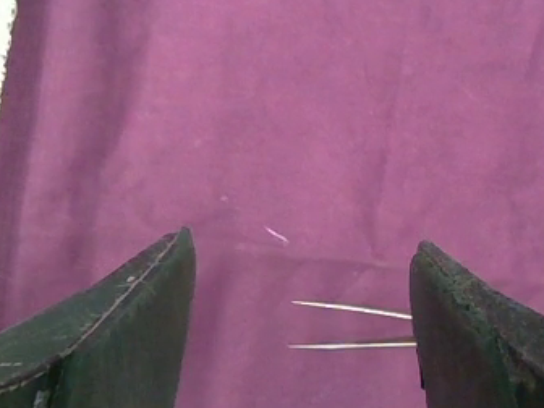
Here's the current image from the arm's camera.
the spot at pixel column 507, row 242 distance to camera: 264 mm
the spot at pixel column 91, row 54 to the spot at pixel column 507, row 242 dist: 181 mm
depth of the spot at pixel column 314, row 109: 242 mm
